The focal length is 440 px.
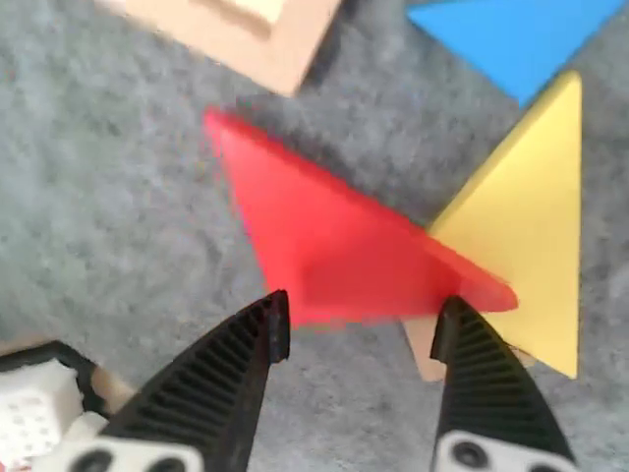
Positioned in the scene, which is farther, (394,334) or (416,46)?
(394,334)

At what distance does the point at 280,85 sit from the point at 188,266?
73 millimetres

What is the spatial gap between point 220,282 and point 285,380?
0.048m

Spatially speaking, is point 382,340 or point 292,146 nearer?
point 292,146

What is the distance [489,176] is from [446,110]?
0.019m

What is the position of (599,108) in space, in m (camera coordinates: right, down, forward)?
(0.065, -0.030, 0.105)

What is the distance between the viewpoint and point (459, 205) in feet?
0.380

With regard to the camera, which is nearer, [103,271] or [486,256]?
[486,256]

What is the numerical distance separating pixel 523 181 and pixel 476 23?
0.126ft

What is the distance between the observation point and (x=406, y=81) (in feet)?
0.354

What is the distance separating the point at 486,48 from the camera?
0.324ft

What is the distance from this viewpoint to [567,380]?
0.152 metres

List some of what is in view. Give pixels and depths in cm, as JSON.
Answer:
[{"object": "blue triangle", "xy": [521, 40], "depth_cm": 9.7}, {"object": "red triangle", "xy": [334, 266], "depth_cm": 12.8}, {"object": "yellow triangle", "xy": [531, 226], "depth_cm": 11.5}]

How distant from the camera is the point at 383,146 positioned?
117mm

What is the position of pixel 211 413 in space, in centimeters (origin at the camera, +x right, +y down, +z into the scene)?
(-2.2, 3.4, 8.4)

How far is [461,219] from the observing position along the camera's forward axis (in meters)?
0.117

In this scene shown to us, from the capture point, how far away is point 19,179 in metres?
0.137

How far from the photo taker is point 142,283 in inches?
6.04
